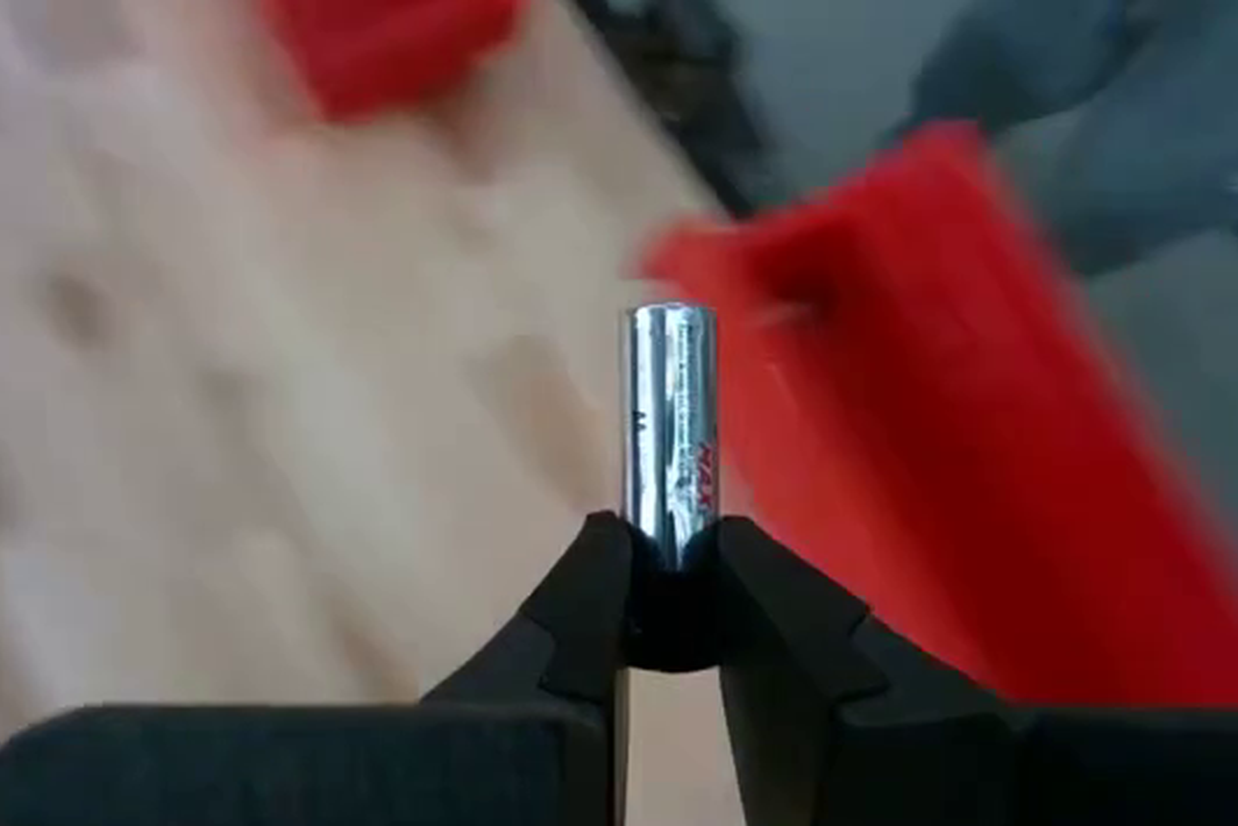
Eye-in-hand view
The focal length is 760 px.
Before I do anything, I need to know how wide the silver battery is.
0.5 in
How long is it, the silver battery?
1.5 in
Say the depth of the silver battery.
4.1 in
